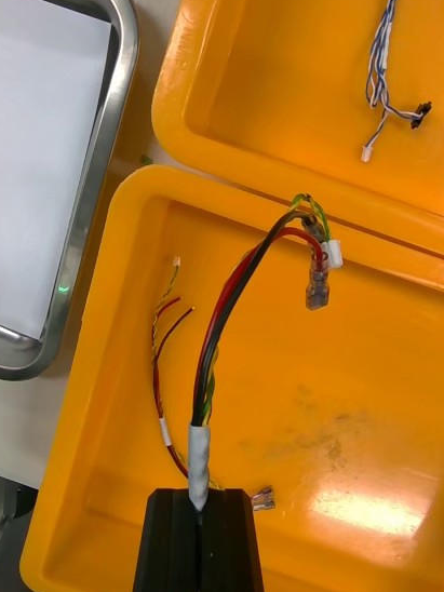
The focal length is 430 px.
> Which is the more faraway one, pixel column 425, row 25 or pixel column 307, row 502? Reply in plain English.
That would be pixel column 307, row 502.
> Tell me the distance from the viewpoint to pixel column 350, row 217. (in cm) Reply in plain English.
Somewhere near 20.9 centimetres.
> Tell me the distance from the viewpoint to pixel column 274, row 521. (in cm) Reply in plain English.
I'd estimate 33.9 centimetres.
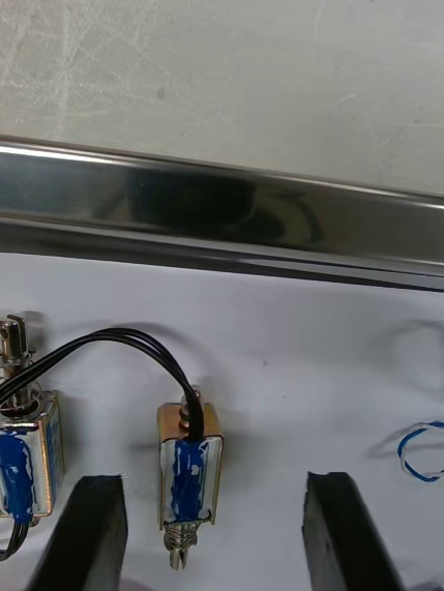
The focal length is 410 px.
> Tell me the distance from the viewpoint to pixel column 327, row 271. (in cm) Reply in plain English.
Somewhere near 9.8 centimetres.
> Tell me the distance from the viewpoint to pixel column 383, row 313. (in cm) Reply in plain English.
I'd estimate 10.6 centimetres.
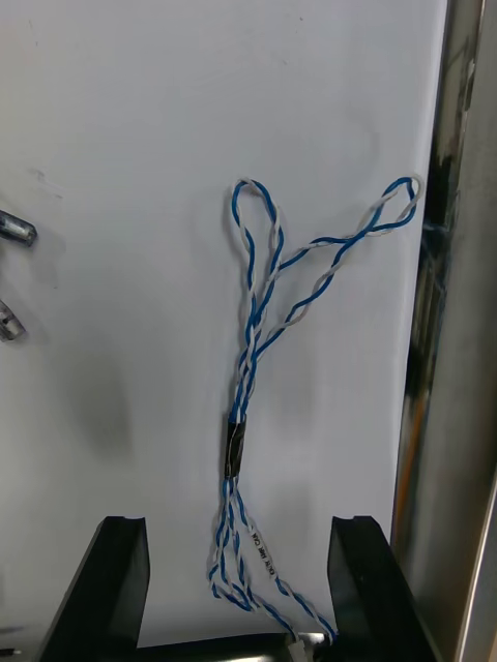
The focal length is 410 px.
> Tell me the distance from the viewpoint to pixel column 63, row 467. (in cm) Reply in plain English.
Somewhere near 11.9 centimetres.
> Tell me the distance from the viewpoint to pixel column 244, row 145. (in cm) Reply in plain English.
I'd estimate 9.9 centimetres.
